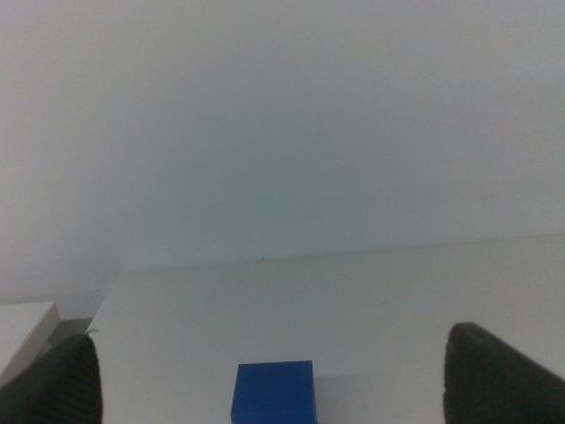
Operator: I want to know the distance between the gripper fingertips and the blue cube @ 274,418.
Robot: roughly 23.3cm
